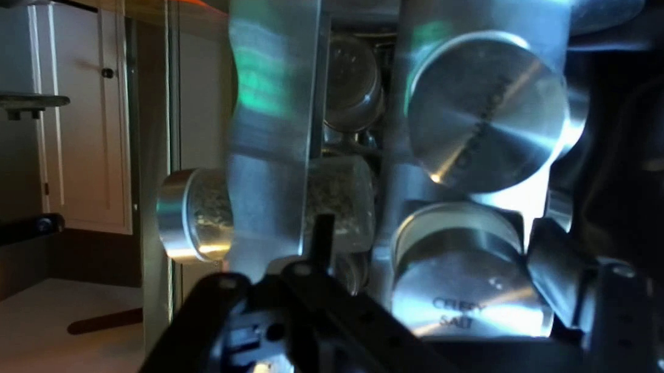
Report the depth value at the salt container at (470, 301).
(a) 13.2 inches (b) 8.3 inches (c) 5.2 inches
Answer: (c)
Along the viewing direction, how far away is the spot at (356, 62)?
(a) 5.4 inches (b) 9.0 inches (c) 15.0 inches
Answer: (b)
Is distance camera to the spot at (493, 299) smaller than 3 inches?
(a) No (b) Yes
Answer: (a)
distance camera the spot at (447, 255)
(a) 17.2 inches (b) 9.5 inches (c) 5.2 inches
Answer: (c)
Give the depth of the spot at (405, 310) relative to the camera.
(a) 7.7 inches (b) 5.5 inches
Answer: (b)
What is the depth value of the spot at (157, 168)?
(a) 12.9 inches (b) 20.5 inches (c) 8.1 inches (d) 32.6 inches
Answer: (d)
Please identify which of the spot at (379, 38) and the spot at (291, 116) is nearest the camera.
(a) the spot at (291, 116) (b) the spot at (379, 38)
Answer: (a)
How much is the distance from the salt container at (470, 301) to the spot at (157, 168)?
(a) 13.8 inches (b) 30.9 inches (c) 20.6 inches
Answer: (b)
